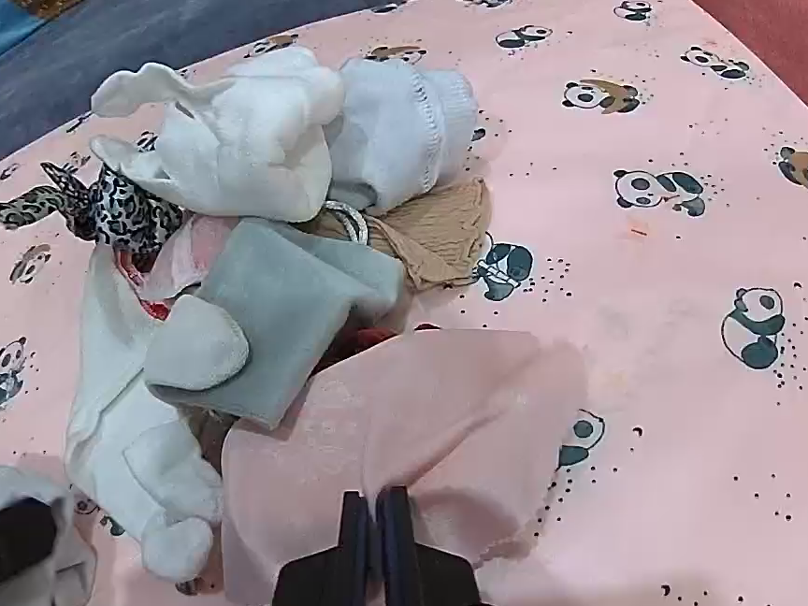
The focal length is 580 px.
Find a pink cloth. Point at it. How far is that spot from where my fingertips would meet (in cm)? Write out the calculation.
Where the fingertips would meet: pixel (381, 533), depth ≈ 12.9 cm
Pink cloth: pixel (458, 416), depth ≈ 13.4 cm
Ahead = object depth − fingertip depth = 13.4 − 12.9 = 0.5 cm
Right of the fingertips ≈ 1.8 cm
Down from the fingertips ≈ -2.7 cm
Total distance = √(ahead² + right² + down²) = √(0.5² + 1.8² + (-2.7)²) = 3.3 cm
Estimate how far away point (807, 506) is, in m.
0.12
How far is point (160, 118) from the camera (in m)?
0.31
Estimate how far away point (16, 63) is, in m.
0.56
